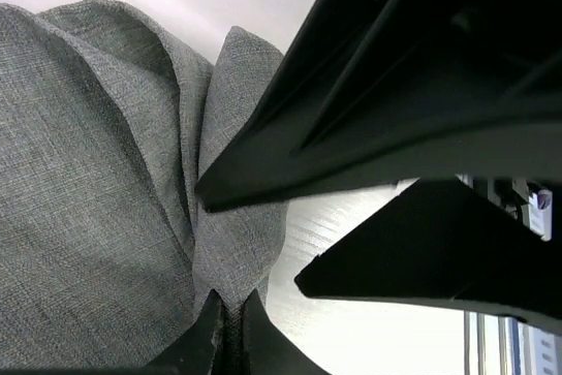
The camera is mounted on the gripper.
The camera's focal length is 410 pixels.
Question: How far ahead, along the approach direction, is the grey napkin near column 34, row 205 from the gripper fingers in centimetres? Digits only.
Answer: 1.6

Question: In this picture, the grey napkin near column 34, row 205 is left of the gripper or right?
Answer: left

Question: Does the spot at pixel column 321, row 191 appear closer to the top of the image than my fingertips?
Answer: yes

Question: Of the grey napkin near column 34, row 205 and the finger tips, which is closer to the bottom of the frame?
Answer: the finger tips

